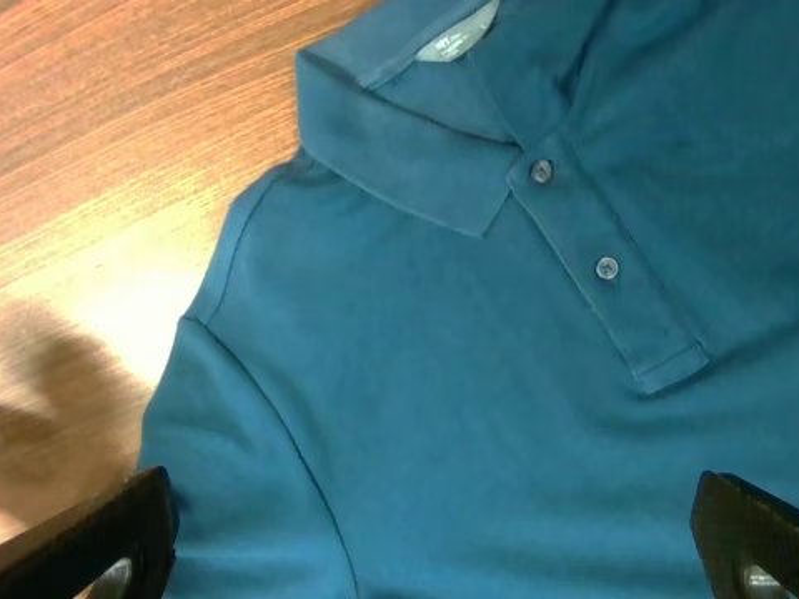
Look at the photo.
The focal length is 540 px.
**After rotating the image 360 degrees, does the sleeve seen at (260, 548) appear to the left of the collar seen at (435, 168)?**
yes

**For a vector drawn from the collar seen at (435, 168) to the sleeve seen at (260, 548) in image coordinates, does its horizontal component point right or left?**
left

